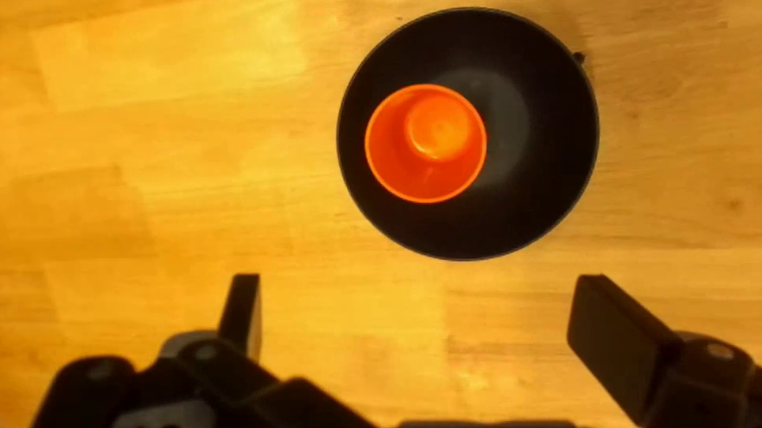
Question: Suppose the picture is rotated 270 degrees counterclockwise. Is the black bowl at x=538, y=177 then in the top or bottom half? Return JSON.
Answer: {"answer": "bottom"}

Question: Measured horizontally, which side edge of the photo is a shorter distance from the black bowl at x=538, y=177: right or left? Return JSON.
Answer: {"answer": "right"}

